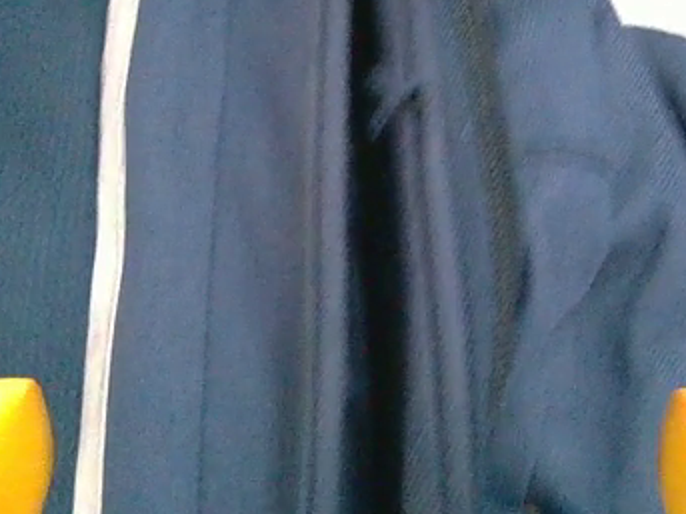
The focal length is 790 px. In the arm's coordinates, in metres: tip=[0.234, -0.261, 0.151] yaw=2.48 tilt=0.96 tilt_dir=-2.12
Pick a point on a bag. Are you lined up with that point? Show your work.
Bag: at (49, 179)
Going straight down, the gripper lands at: (433, 508)
Offset right in the image ~ -0.082 m
Offset up in the image ~ 0.066 m
Image right, in the arm's axes = (cos(yaw), sin(yaw)) = (cos(2.48), sin(2.48)) = (-0.789, 0.614)
Image up, in the arm's axes = (-sin(yaw), cos(yaw)) = (-0.614, -0.789)
Move = offset right * image right + offset up * image up = -0.082 * (-0.789, 0.614) + 0.066 * (-0.614, -0.789) = (0.024, -0.102) m
Goal = tip + move = (0.234, -0.261) + (0.024, -0.102) = (0.258, -0.363) m
Length of the move = sqrt(0.024**2 + (-0.102)**2) = 0.105 m
Lined up (within 0.02 m)? 0.105 >= 0.02, so no
